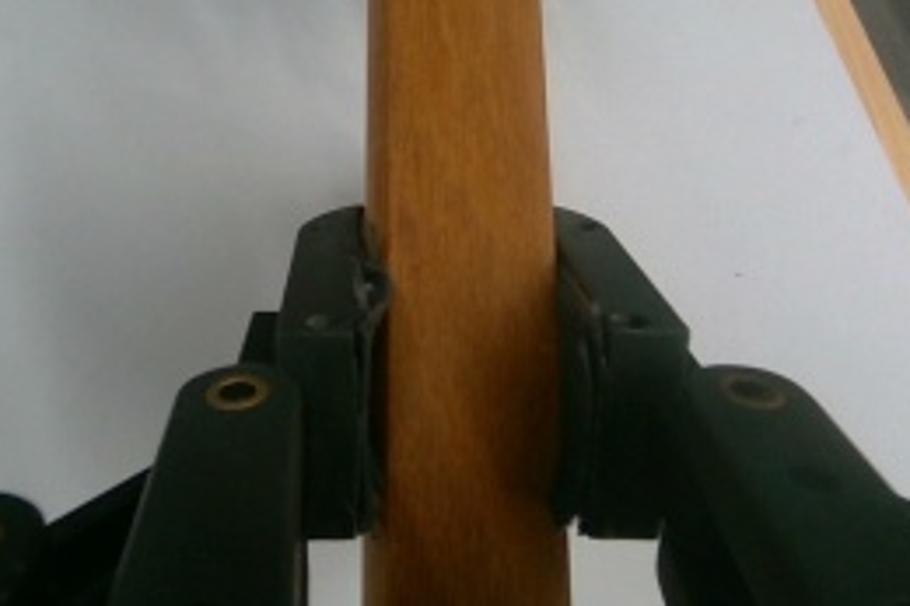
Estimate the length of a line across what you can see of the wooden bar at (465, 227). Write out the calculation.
True size ≈ 2.3 cm
Endpoints: (369, 227), (554, 227)
Apparent size = 554 - 369 = 185 px
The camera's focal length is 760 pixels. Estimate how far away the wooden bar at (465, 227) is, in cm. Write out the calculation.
Distance = focal length · true size / apparent size = 760 · 2.3 / 185 = 9.4 cm
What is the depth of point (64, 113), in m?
0.259
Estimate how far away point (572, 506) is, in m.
0.084
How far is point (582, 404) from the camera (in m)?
0.083
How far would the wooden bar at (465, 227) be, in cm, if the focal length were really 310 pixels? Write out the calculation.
Distance = focal length · true size / apparent size = 310 · 2.3 / 185 = 3.9 cm
